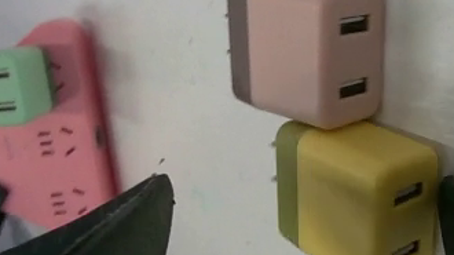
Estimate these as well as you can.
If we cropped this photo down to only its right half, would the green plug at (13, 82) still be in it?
no
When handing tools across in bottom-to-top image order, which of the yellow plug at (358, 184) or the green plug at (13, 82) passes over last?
the green plug
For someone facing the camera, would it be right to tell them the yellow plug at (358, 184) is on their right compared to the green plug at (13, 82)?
no
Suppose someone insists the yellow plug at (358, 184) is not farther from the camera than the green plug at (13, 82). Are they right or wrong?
right
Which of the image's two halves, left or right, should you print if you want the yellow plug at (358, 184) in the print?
right
